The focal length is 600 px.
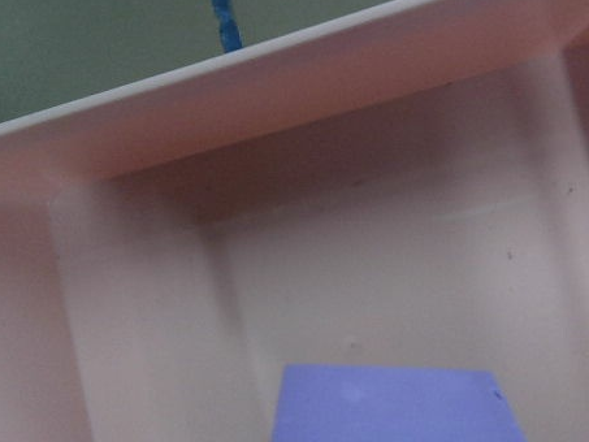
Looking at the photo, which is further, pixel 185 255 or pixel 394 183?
pixel 185 255

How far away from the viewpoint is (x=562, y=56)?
271 millimetres

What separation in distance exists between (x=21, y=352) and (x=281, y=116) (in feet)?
0.600

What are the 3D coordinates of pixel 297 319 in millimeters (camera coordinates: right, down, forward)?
(2, 51, 318)

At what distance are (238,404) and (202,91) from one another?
0.181m

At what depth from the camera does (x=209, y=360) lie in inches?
13.29

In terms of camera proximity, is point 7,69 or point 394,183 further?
point 7,69

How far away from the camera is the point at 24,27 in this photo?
371 millimetres

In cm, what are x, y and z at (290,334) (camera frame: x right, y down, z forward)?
(-0.2, 6.0, 32.0)

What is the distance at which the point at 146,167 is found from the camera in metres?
0.341

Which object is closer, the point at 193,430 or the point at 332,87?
the point at 332,87

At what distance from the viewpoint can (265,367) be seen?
32.6 centimetres

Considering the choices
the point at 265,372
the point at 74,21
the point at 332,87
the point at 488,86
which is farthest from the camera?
the point at 74,21

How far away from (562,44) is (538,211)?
0.078 meters

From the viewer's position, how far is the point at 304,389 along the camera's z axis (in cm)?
16.9

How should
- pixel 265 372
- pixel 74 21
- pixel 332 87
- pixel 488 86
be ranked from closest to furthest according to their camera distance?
1. pixel 332 87
2. pixel 488 86
3. pixel 265 372
4. pixel 74 21

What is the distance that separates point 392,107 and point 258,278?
11.5cm

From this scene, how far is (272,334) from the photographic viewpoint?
0.324 m

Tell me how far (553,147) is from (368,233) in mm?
98

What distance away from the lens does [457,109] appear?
11.30 inches

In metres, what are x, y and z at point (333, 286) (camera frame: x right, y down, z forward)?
(0.020, 0.034, 0.311)

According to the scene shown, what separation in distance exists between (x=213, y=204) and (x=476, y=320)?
0.493 feet

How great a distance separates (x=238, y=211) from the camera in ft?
1.071
